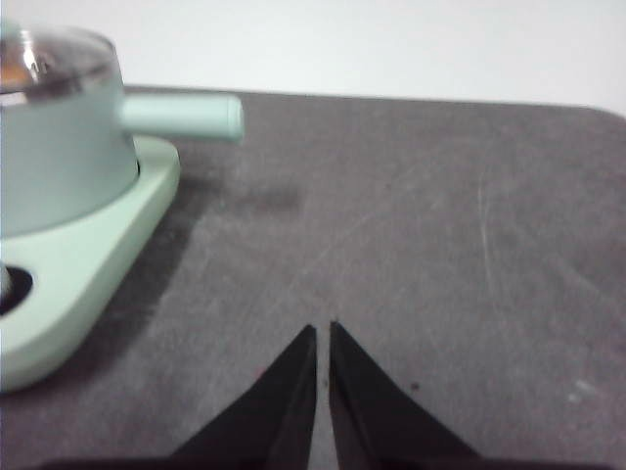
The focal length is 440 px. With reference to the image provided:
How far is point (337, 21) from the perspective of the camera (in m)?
0.639

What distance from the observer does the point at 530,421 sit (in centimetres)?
24.6

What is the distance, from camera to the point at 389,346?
11.20 inches

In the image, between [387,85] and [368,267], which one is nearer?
[368,267]

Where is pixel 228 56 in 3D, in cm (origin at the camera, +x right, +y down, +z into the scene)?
(-14.0, -26.9, 67.1)

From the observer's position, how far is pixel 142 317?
295 millimetres

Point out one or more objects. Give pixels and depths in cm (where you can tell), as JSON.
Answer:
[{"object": "potato", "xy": [11, 71]}, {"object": "steamer", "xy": [59, 147], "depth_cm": 26.3}, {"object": "lid", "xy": [54, 50]}]

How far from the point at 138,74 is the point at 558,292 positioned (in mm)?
653

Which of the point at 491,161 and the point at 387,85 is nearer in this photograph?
the point at 491,161

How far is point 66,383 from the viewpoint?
0.252 metres

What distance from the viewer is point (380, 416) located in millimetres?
77

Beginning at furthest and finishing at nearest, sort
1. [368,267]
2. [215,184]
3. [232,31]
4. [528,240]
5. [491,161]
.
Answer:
[232,31]
[491,161]
[215,184]
[528,240]
[368,267]

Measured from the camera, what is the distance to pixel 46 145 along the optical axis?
0.844 feet

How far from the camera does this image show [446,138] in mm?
568

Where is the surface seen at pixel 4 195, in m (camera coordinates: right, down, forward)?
(-0.184, -0.022, 0.257)

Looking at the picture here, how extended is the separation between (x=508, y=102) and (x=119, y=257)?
0.629m

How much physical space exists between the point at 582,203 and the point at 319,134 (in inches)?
11.96

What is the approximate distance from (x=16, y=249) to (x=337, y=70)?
530 mm
